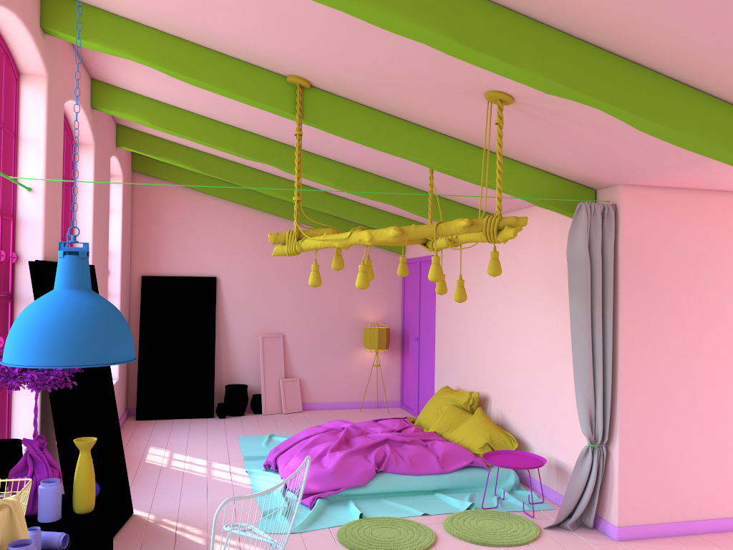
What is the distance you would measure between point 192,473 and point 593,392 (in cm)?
428

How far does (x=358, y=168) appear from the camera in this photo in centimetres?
711

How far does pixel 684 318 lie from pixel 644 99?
8.86 feet

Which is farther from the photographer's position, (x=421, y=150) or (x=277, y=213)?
(x=277, y=213)

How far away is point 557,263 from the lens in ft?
20.3

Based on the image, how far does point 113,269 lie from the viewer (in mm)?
8954

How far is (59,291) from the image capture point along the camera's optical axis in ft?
8.67

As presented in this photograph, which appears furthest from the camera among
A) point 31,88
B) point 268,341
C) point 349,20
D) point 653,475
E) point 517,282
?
point 268,341

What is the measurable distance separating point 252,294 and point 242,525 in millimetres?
7313

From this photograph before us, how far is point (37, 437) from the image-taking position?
3430 millimetres

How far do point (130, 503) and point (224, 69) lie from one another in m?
3.78

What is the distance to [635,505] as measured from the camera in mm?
5250

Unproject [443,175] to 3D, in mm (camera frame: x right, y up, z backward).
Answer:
(782, 1082, -6453)

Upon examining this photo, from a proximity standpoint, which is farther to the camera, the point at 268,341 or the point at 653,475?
the point at 268,341

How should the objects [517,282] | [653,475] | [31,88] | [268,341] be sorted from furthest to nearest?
[268,341], [517,282], [653,475], [31,88]

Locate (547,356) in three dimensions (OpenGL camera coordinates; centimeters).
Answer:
(180, -74, -633)

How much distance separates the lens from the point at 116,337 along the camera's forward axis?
8.64 feet

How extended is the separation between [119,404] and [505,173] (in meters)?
6.59

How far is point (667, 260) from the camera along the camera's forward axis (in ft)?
17.5

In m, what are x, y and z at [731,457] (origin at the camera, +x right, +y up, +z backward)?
(3.16, -1.52, -5.49)

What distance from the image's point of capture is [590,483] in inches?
209

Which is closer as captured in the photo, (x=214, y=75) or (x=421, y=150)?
(x=214, y=75)

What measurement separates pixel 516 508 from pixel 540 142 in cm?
337
